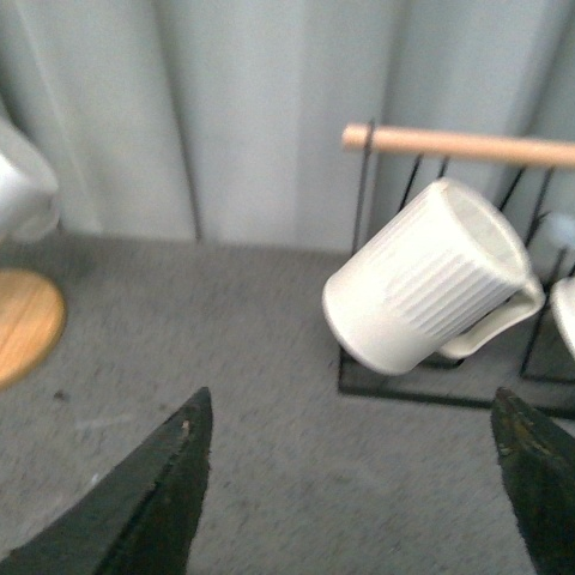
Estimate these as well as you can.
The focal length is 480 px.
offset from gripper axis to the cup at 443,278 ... right 62 millimeters, then down 45 millimeters
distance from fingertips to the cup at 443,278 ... 158 millimeters
